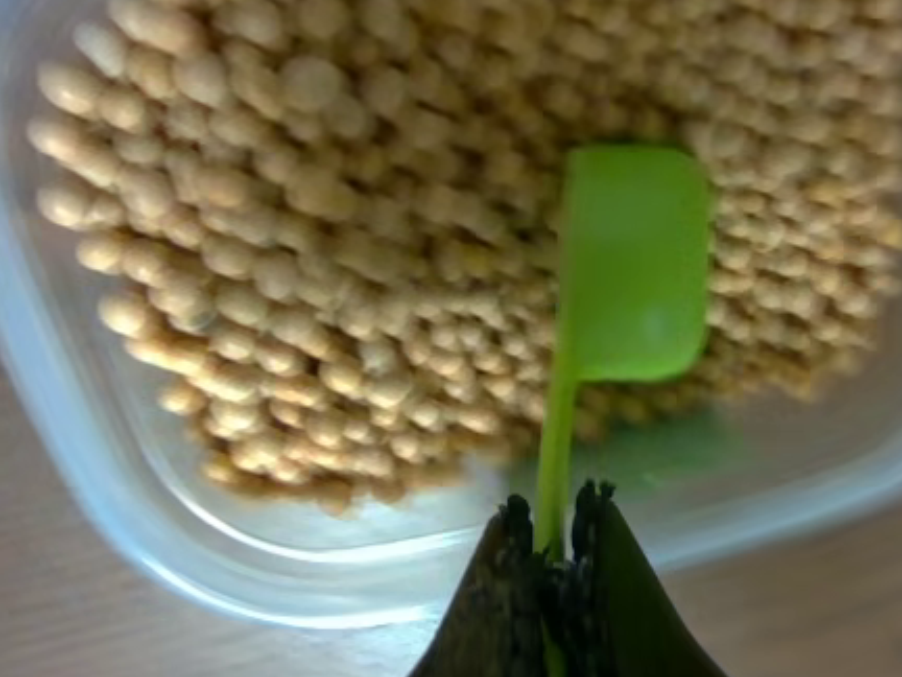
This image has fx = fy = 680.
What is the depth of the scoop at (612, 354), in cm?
11.3
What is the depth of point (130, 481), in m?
0.103
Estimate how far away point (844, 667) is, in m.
0.238
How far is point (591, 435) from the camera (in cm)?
13.6
